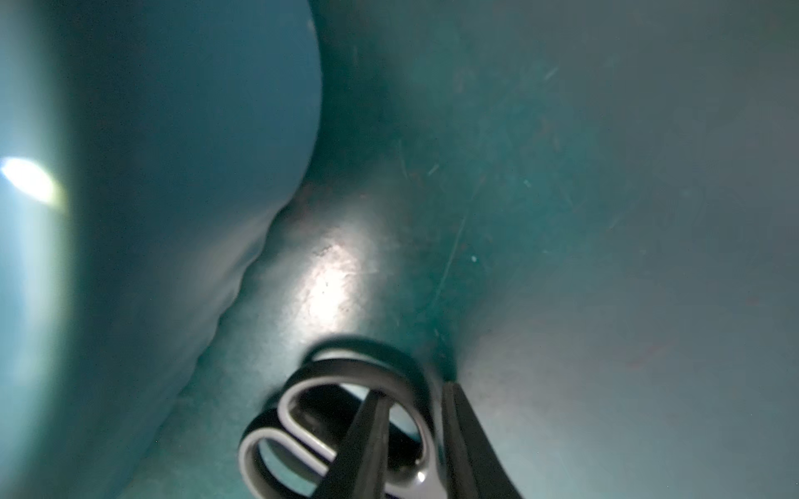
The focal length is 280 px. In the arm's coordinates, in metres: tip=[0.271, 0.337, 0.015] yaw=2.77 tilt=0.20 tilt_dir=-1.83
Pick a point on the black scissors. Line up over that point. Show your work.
Black scissors: at (346, 371)
Going straight down, the gripper lands at: (402, 406)
Error right in the image ~ -0.018 m
Error up in the image ~ 0.014 m
Image right, in the arm's axes = (cos(yaw), sin(yaw)) = (cos(2.77), sin(2.77)) = (-0.932, 0.363)
Image up, in the arm's axes = (-sin(yaw), cos(yaw)) = (-0.363, -0.932)
Move = error right * image right + error up * image up = -0.018 * (-0.932, 0.363) + 0.014 * (-0.363, -0.932) = (0.012, -0.020) m
Target = tip + move = (0.271, 0.337) + (0.012, -0.020) = (0.283, 0.317) m
Distance to move = sqrt(0.012**2 + (-0.020)**2) = 0.023 m
Lined up before the move (within 0.02 m)? 0.023 >= 0.02, so no
